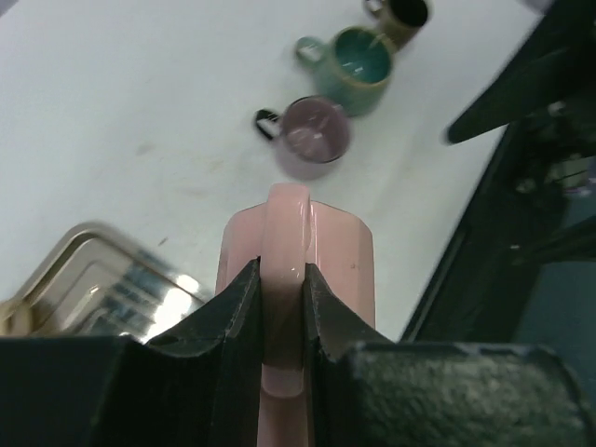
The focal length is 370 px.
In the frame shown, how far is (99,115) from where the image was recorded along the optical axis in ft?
1.599

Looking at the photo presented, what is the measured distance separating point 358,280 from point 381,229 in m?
0.386

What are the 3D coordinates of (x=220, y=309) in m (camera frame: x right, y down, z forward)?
(-0.019, 0.021, 0.094)

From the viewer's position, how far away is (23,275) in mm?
437

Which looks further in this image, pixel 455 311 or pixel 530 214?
pixel 530 214

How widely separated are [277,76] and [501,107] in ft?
1.269

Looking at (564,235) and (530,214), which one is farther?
(530,214)

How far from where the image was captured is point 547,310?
56.6cm

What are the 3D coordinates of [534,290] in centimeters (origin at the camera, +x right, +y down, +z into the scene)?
(37.3, 9.8, 56.8)

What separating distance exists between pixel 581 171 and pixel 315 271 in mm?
700

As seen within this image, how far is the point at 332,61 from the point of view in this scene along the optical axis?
47.5cm

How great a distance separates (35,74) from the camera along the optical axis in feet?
1.576

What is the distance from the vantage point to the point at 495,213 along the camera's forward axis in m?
0.577

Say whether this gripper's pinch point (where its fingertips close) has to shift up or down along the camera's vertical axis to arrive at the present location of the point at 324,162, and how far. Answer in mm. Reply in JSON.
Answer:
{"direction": "up", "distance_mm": 97}

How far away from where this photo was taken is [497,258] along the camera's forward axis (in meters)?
0.563

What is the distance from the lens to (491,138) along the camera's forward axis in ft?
1.976

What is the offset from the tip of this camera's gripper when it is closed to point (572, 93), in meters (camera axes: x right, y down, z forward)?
(0.179, -0.101, 0.078)

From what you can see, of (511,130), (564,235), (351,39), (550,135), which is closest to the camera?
(564,235)

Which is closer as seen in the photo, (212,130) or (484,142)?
(212,130)

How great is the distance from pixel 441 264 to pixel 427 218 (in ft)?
0.234

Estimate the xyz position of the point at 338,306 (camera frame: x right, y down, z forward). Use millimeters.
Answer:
(11, 21, 97)

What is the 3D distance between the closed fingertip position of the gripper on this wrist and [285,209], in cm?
2.8

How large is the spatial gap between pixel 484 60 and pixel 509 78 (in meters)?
0.506

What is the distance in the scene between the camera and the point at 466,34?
631mm

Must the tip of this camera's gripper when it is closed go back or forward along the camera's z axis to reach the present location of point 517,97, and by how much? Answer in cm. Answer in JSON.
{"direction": "forward", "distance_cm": 7.5}

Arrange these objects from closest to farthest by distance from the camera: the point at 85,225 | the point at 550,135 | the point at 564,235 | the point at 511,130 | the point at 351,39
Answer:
the point at 564,235 → the point at 85,225 → the point at 351,39 → the point at 550,135 → the point at 511,130

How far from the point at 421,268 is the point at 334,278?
1.378 ft
